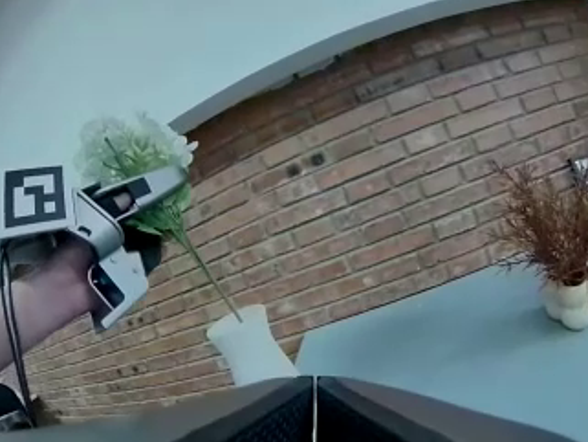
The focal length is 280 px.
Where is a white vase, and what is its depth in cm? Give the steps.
Pixel: (250, 345)
Edge pixels: (223, 364), (274, 338)
Size in the image = √((274 − 223)² + (364 − 338)²) = 57 px
Physical size ≈ 6.9 cm
Distance from the camera = focal length × physical size / size in the image = 280 × 6.9 / 57 = 33.9 cm
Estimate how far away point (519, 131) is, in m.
0.635
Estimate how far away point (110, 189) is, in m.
0.214
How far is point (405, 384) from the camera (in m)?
0.425
